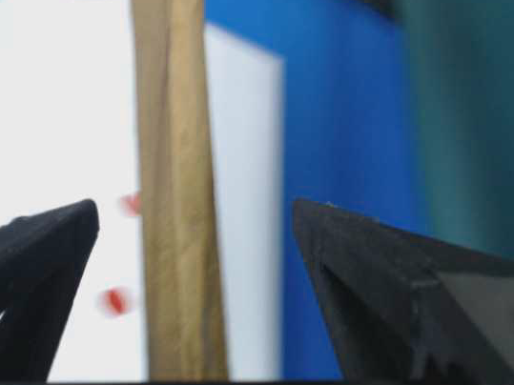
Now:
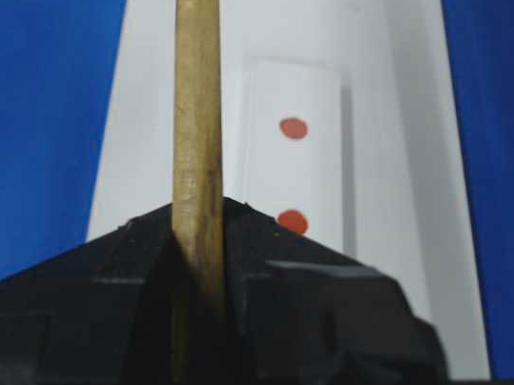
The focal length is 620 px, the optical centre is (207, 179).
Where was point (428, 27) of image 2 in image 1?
[271, 134]
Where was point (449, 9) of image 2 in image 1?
[291, 122]
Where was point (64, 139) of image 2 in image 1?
out of view
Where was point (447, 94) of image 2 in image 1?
[276, 200]
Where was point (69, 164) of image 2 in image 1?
out of view
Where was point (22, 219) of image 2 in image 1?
out of view
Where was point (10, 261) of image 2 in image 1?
out of view
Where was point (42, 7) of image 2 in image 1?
out of view
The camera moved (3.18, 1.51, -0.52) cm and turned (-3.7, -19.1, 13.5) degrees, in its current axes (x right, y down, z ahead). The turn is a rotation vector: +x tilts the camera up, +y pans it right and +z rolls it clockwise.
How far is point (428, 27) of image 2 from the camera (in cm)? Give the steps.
Match in image 1: (271, 134)
Lens distortion: small
Corrected for the turn = (271, 134) rotated by (3.7, 19.1, -13.5) degrees = (476, 46)
Disparity in x = 476 - 428 = 48 px
Pixels from centre = 476 - 207 = 269 px
Depth = (focal length * move right - pixels from centre * move ahead) / disparity = (620 * 3.18 - 269 * (-0.52)) / 48 = (1971.6 - (-139.88)) / 48 = 2111.48 / 48 = 44.0 cm
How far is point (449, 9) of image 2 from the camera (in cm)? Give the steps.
Match in image 1: (291, 122)
Lens distortion: small
Corrected for the turn = (291, 122) rotated by (3.7, 19.1, -13.5) degrees = (497, 27)
Disparity in x = 497 - 449 = 48 px
Pixels from centre = 497 - 207 = 290 px
Depth = (focal length * move right - pixels from centre * move ahead) / disparity = (620 * 3.18 - 290 * (-0.52)) / 48 = (1971.6 - (-150.8)) / 48 = 2122.4 / 48 = 44.2 cm
